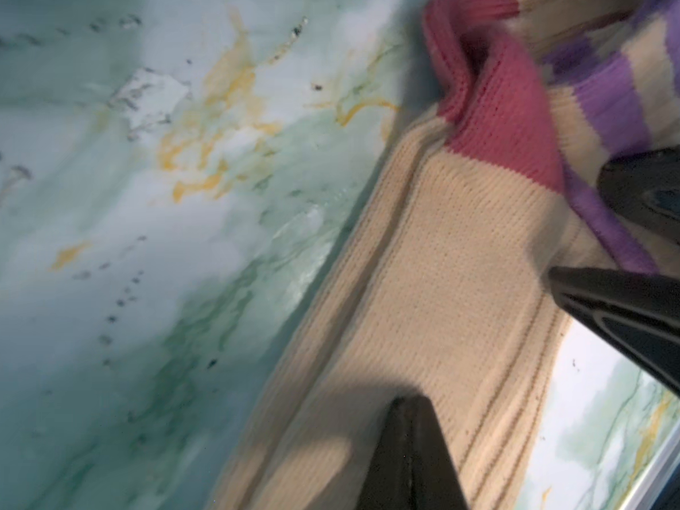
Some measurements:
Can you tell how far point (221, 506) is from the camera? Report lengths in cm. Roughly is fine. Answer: 9cm
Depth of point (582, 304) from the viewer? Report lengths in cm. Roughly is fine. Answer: 9cm
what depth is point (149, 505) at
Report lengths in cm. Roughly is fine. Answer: 9cm
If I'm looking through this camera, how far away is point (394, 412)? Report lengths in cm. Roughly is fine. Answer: 9cm
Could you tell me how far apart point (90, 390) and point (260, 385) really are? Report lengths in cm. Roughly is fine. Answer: 3cm
